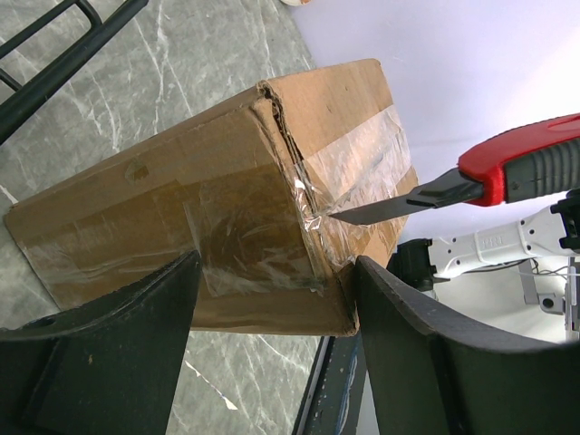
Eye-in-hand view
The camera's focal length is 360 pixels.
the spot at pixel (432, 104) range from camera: 28.8 inches
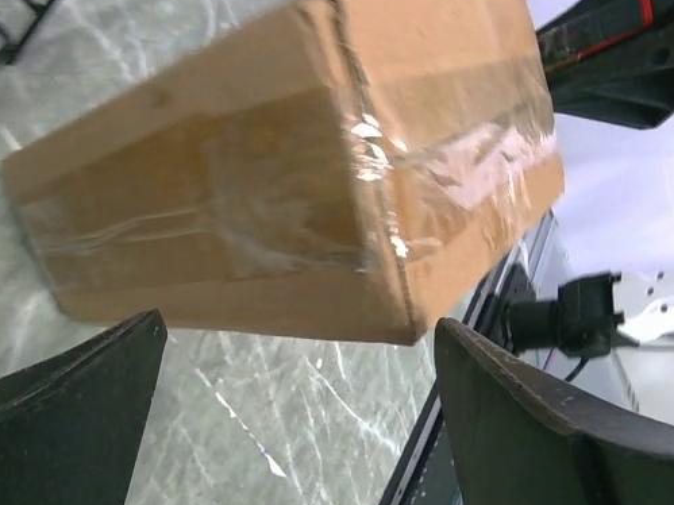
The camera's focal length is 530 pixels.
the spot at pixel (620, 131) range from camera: 30.1 inches
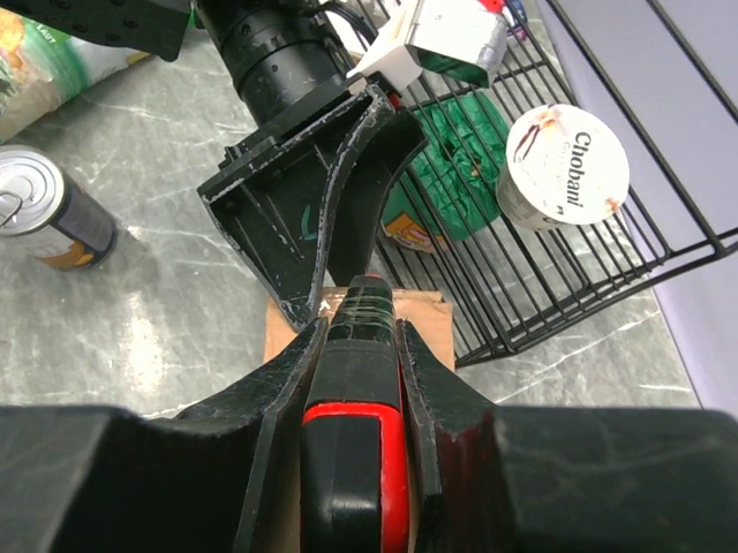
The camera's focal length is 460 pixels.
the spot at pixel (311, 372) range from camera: 4.2 inches
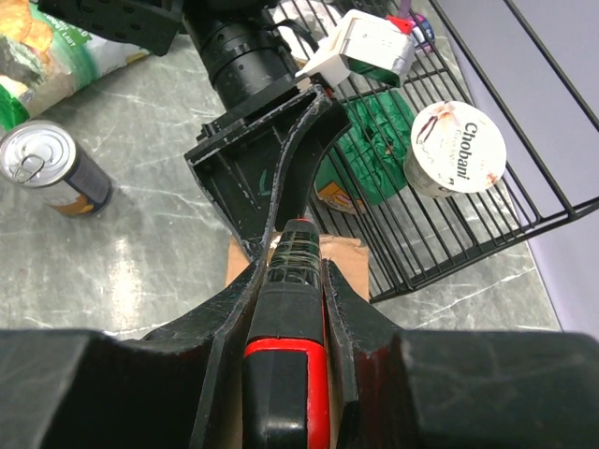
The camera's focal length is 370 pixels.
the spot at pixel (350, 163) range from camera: 15.6 inches
